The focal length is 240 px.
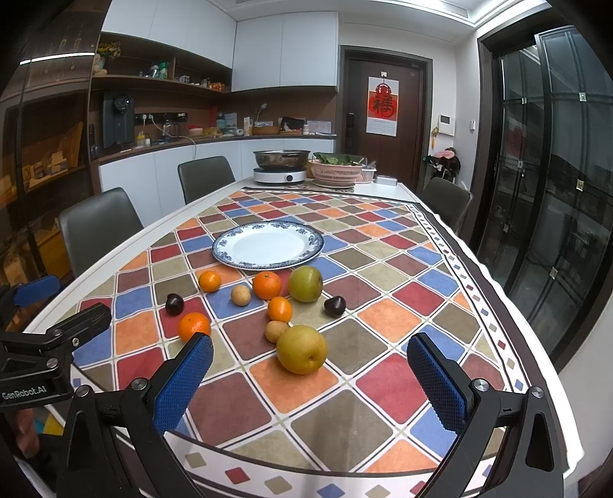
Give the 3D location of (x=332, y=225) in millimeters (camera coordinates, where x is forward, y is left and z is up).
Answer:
(579, -55, 95)

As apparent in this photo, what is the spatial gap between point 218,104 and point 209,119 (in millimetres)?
225

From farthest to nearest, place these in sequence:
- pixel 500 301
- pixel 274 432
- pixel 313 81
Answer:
pixel 313 81 > pixel 500 301 > pixel 274 432

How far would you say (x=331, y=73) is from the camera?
157.5cm

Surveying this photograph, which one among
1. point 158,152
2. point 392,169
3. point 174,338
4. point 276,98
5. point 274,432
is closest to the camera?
point 274,432

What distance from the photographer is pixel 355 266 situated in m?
0.415

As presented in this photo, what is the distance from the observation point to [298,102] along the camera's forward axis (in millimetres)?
1986

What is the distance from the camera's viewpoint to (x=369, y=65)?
180.7cm

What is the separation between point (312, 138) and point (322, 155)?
1.093 metres

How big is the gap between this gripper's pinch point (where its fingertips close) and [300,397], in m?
0.112

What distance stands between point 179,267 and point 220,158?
3.289 feet

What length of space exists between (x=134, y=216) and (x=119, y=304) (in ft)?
2.445

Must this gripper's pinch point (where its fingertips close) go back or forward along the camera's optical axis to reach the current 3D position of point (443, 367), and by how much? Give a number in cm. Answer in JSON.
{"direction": "back", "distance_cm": 5.4}

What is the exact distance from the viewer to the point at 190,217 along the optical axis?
2.043ft

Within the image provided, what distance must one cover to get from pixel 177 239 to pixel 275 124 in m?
2.142

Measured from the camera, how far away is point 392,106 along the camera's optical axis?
200.5 centimetres

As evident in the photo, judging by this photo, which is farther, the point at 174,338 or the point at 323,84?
the point at 323,84

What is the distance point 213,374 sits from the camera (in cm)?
21.1

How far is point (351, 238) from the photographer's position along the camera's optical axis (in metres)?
0.520

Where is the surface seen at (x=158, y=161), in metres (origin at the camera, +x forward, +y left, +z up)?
(1.052, 0.861, 0.582)

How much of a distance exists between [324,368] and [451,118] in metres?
2.662

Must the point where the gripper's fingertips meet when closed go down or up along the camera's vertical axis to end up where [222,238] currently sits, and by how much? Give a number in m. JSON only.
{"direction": "up", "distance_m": 0.089}

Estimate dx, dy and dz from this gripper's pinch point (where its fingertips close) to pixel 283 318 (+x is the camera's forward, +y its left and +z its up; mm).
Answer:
(142, 32, -27)

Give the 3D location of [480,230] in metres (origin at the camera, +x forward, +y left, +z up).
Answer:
(1.705, -1.523, 0.298)

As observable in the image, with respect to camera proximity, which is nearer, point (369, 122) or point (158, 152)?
point (158, 152)

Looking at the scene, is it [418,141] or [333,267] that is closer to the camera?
[333,267]

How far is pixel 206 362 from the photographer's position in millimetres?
100
